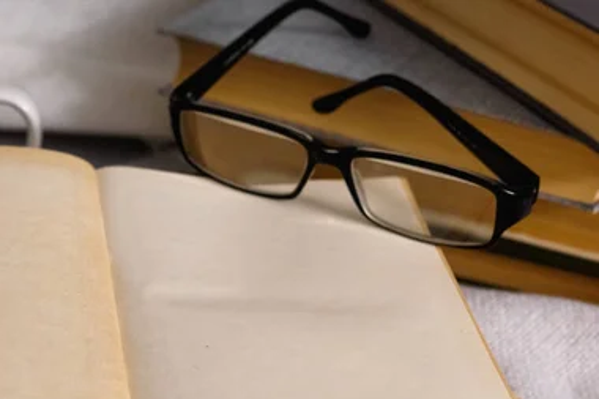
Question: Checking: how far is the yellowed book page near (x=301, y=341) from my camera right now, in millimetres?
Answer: 509 mm

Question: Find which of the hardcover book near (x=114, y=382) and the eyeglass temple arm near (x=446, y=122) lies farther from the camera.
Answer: the eyeglass temple arm

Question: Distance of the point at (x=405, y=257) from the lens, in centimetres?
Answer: 56.7 cm

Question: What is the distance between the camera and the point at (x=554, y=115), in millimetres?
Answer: 619 mm

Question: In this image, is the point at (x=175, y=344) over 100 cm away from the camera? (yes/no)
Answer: no

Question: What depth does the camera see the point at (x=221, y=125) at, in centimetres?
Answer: 63.3 cm

